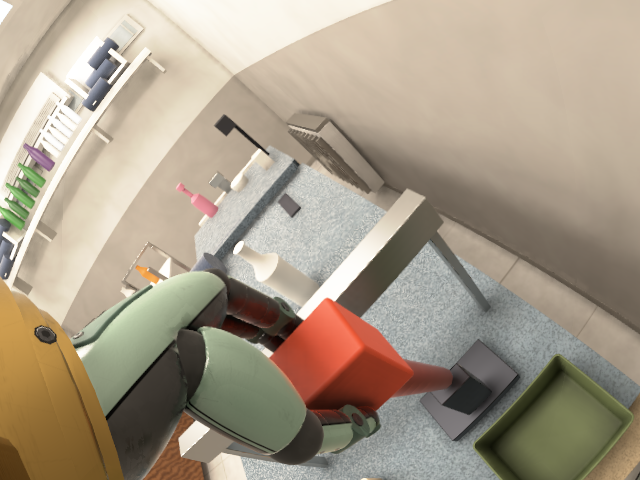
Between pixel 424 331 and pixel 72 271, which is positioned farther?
pixel 72 271

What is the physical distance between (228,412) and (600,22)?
0.57 metres

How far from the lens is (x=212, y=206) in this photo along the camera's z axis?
1.74 m

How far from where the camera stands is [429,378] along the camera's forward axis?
23.5cm

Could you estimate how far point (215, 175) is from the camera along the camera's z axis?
1713mm

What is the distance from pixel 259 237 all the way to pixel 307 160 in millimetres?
2236

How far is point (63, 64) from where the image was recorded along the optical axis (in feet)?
6.61

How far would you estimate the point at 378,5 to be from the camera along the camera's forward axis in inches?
24.72

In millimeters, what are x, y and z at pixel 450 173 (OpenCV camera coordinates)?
(517, -263, 1212)

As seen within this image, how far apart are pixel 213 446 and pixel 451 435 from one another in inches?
13.70

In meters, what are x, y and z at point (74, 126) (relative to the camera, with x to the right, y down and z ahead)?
(-2.038, -0.942, 2.079)

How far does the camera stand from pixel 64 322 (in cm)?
291.1

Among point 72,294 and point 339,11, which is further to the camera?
point 72,294

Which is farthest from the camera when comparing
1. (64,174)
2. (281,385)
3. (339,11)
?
(64,174)

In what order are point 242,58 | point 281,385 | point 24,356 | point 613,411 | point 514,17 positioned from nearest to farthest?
point 24,356, point 281,385, point 613,411, point 514,17, point 242,58

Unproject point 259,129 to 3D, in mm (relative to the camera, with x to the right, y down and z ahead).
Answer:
(-586, -1071, 3023)

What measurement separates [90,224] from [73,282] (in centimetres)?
72.7

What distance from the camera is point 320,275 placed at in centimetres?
87.6

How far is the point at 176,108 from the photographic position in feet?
8.66

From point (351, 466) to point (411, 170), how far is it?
136.5cm

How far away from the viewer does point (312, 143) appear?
2076mm

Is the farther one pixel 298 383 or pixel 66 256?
pixel 66 256

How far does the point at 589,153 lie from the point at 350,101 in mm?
1047
